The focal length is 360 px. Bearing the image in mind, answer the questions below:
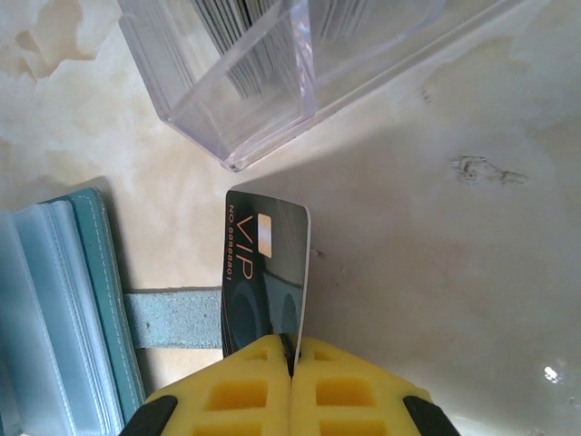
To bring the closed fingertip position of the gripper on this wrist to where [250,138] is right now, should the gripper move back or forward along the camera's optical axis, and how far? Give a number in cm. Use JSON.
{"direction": "forward", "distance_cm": 1.8}

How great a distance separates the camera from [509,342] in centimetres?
9.0

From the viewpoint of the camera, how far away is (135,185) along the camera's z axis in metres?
0.132

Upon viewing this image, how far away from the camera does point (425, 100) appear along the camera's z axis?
90 mm

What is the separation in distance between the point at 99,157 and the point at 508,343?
149 mm

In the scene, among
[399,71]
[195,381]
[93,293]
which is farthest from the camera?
[93,293]

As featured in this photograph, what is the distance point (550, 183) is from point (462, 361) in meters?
0.050

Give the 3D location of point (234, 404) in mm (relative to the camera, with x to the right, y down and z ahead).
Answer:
(-11, 37, 72)

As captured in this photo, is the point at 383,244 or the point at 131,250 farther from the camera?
the point at 131,250

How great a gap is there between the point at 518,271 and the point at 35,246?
15.8 centimetres

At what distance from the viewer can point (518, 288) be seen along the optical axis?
88 mm

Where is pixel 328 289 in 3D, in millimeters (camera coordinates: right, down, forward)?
(11, 20, 107)

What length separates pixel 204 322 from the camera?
0.128m

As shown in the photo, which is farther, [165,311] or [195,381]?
[165,311]

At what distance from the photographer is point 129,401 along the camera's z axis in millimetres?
134

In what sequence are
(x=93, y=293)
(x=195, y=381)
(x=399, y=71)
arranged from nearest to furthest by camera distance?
1. (x=195, y=381)
2. (x=399, y=71)
3. (x=93, y=293)

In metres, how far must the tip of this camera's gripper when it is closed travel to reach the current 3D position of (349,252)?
0.033

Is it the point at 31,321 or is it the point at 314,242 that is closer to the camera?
the point at 314,242

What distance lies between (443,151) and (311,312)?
6.0 centimetres

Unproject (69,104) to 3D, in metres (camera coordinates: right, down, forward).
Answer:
(-0.088, -0.046, 0.140)

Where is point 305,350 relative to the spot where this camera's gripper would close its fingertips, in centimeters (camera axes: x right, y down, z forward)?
(0.3, -0.6, -1.1)

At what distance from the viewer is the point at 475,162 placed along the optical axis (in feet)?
0.288

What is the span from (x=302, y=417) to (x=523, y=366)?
0.065 meters

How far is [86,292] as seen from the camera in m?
0.131

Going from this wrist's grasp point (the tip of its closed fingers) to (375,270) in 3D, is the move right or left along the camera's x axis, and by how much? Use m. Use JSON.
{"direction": "right", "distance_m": 0.023}

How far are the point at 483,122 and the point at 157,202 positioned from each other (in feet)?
0.347

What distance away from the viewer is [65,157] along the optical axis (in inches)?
5.71
